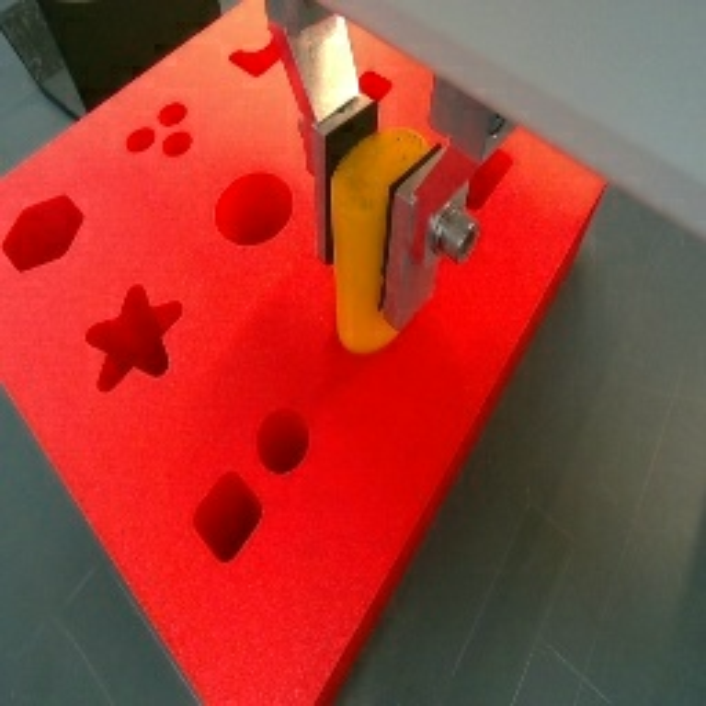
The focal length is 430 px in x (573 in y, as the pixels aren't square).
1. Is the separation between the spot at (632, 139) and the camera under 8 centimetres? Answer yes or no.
yes
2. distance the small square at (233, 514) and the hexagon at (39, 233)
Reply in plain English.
Close to 14.7 centimetres.
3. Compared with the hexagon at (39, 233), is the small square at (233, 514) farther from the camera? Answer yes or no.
no
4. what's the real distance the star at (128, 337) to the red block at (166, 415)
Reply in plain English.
Estimated: 4.3 centimetres.
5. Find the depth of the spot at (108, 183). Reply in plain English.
Estimated at 20.2 centimetres.
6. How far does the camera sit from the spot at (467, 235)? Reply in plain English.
10.9 centimetres or so.
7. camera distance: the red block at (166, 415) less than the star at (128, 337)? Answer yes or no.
yes
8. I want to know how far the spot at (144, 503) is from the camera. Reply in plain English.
Somewhere near 13.7 centimetres.
